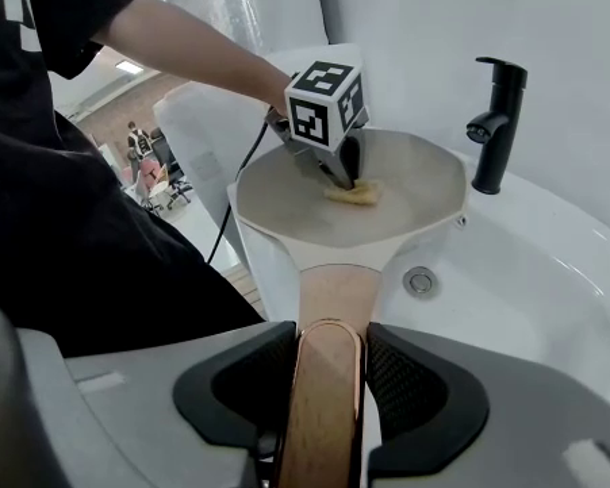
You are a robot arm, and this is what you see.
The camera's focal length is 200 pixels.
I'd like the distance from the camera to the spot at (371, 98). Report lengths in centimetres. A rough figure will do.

About 45 cm.

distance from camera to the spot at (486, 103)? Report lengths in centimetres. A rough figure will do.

21 cm or so.

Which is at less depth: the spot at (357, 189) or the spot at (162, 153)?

That's the spot at (357, 189).

